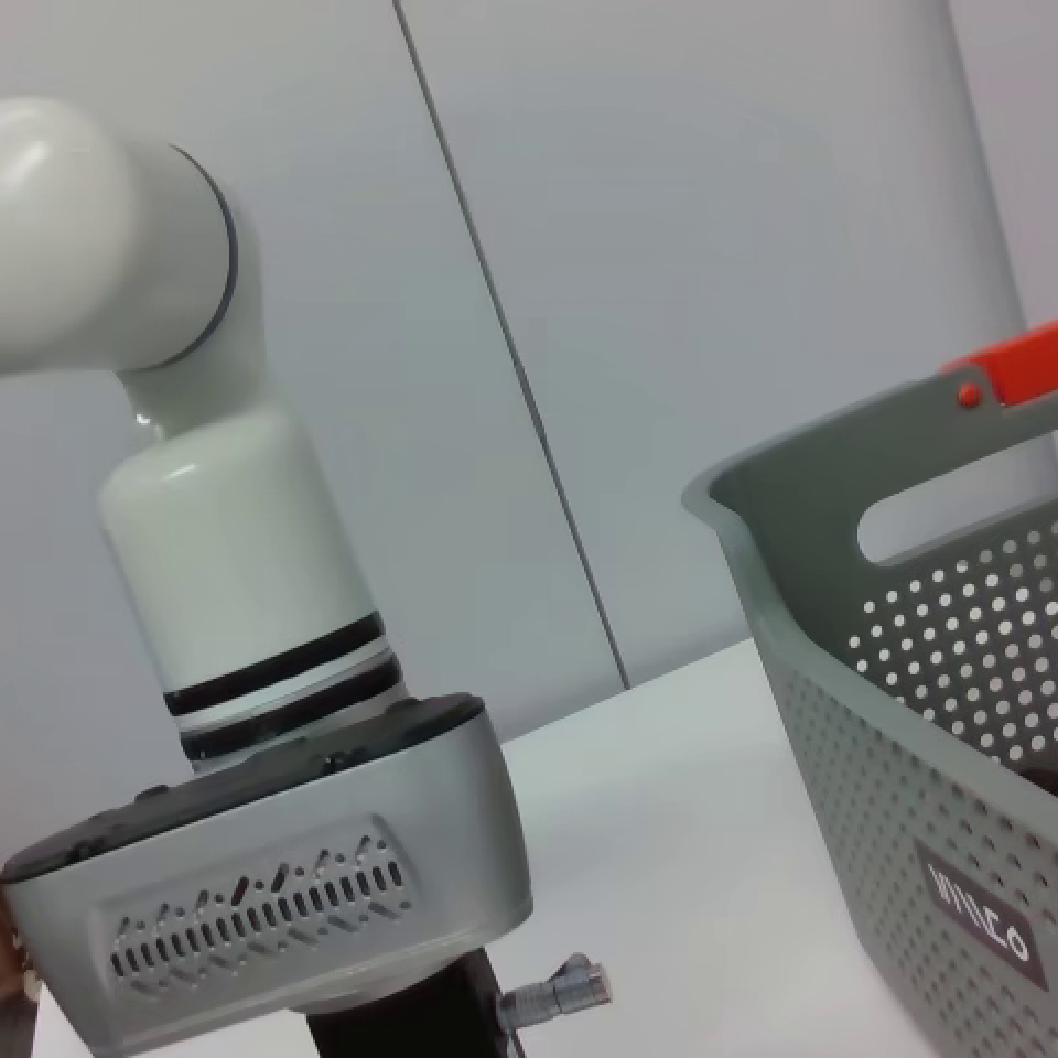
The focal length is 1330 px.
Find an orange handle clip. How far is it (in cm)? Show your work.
Location: (1023, 364)
Endpoints: (1026, 331), (1050, 393)
Apparent span = sqrt((1050 - 1026)^2 + (393 - 331)^2) = 66 px
Real span ≈ 2.6 cm
Depth = focal length * real span / apparent span = 1330 * 2.6 / 66 = 52.4 cm
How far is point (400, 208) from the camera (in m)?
0.729
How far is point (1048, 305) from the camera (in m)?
0.767
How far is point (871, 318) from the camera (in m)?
0.787
